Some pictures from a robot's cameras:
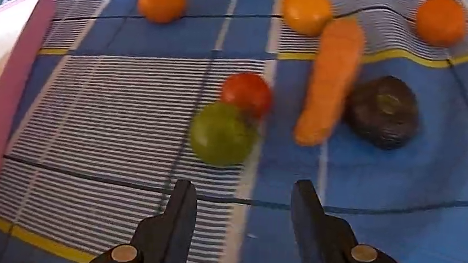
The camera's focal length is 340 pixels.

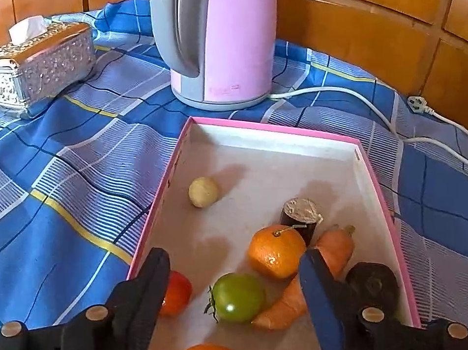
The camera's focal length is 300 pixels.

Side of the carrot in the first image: right.
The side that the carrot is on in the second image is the right.
